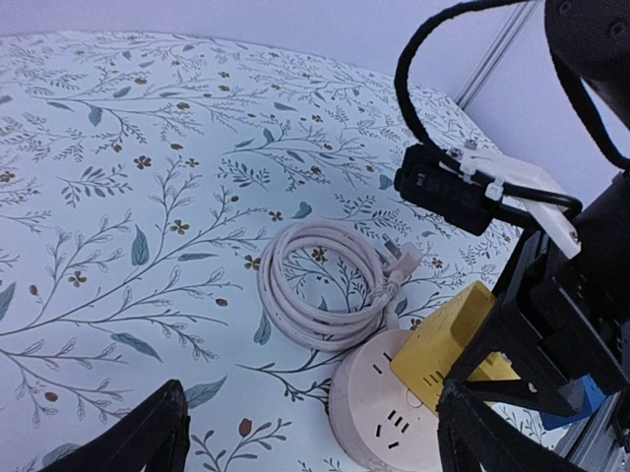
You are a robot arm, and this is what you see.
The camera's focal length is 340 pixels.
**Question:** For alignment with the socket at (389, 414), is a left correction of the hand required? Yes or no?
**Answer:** no

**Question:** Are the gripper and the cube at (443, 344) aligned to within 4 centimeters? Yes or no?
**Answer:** no

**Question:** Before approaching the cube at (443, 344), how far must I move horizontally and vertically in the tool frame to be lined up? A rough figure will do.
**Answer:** right by 7 centimeters / down by 4 centimeters

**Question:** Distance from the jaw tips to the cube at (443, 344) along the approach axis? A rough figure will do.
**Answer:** 6 centimeters

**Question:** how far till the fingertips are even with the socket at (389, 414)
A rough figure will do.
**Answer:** 5 centimeters

